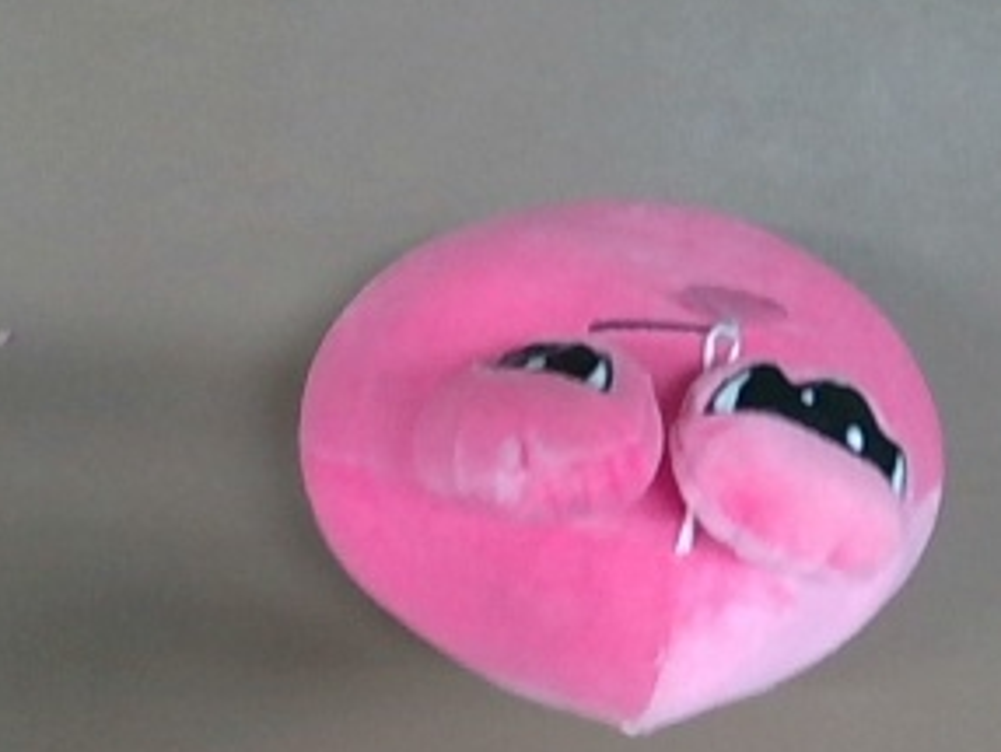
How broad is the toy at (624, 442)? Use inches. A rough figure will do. 7 in
